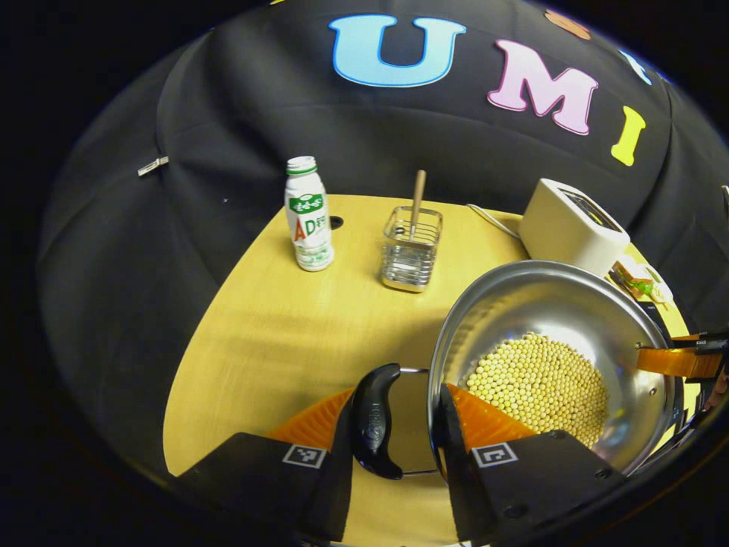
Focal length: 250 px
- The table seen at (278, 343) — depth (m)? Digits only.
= 0.288
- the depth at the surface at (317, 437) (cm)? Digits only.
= 8.1
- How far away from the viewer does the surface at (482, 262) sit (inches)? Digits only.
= 16.2
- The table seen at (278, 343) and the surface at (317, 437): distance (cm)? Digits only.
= 22.7
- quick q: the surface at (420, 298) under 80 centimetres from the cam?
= yes
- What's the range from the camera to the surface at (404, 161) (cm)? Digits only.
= 58.5
